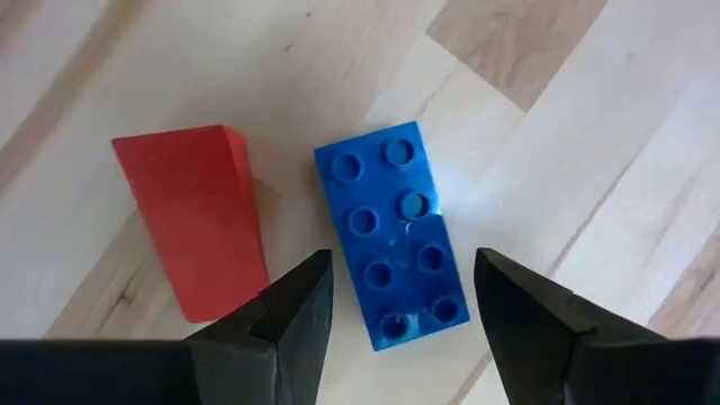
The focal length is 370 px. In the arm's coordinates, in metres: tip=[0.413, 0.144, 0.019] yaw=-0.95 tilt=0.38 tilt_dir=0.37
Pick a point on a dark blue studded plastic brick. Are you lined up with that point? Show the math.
Dark blue studded plastic brick: pixel (392, 235)
Spot straight below the gripper: (402, 266)
Offset right in the image ≈ -0.003 m
Offset up in the image ≈ 0.010 m
Image right, in the arm's axes = (cos(yaw), sin(yaw)) = (cos(-0.95), sin(-0.95)) = (0.582, -0.813)
Image up, in the arm's axes = (-sin(yaw), cos(yaw)) = (0.813, 0.582)
Move = offset right · image right + offset up · image up = -0.003 · (0.582, -0.813) + 0.010 · (0.813, 0.582) = (0.006, 0.008) m
Target = tip + move = (0.413, 0.144) + (0.006, 0.008) = (0.419, 0.152) m
Distance to move = √(0.006² + 0.008²) = 0.010 m
Lined up (within 0.02 m)? 0.010 < 0.02, so yes
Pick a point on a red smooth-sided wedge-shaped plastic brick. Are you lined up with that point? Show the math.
Red smooth-sided wedge-shaped plastic brick: pixel (196, 219)
Spot straight below the gripper: (402, 266)
Offset right in the image ≈ -0.060 m
Offset up in the image ≈ 0.014 m
Image right, in the arm's axes = (cos(yaw), sin(yaw)) = (cos(-0.95), sin(-0.95)) = (0.582, -0.813)
Image up, in the arm's axes = (-sin(yaw), cos(yaw)) = (0.813, 0.582)
Move = offset right · image right + offset up · image up = -0.060 · (0.582, -0.813) + 0.014 · (0.813, 0.582) = (-0.024, 0.057) m
Target = tip + move = (0.413, 0.144) + (-0.024, 0.057) = (0.389, 0.201) m
Distance to move = √((-0.024)² + 0.057²) = 0.062 m
Lined up (within 0.02 m)? 0.062 ≥ 0.02, so no
